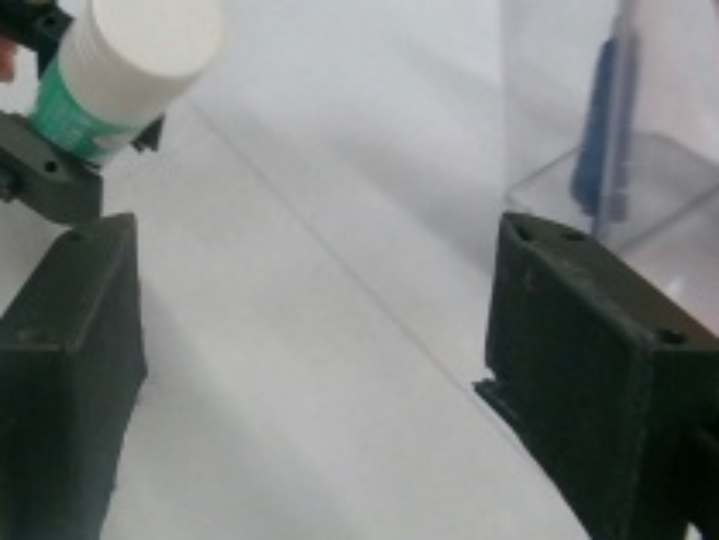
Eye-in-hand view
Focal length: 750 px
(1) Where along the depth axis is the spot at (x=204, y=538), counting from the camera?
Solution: 19.4 cm
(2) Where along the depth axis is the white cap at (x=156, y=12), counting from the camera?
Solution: 14.9 cm
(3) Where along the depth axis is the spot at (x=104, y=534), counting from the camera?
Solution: 19.8 cm
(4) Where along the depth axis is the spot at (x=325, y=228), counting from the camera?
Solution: 26.1 cm
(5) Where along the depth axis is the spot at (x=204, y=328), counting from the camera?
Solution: 24.0 cm
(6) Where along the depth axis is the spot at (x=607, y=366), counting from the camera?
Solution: 8.0 cm
